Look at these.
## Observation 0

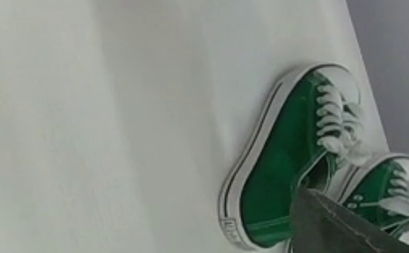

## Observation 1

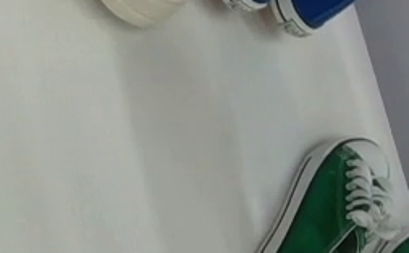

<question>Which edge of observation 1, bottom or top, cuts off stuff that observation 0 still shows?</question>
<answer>Bottom</answer>
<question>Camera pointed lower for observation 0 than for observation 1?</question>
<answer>Yes</answer>
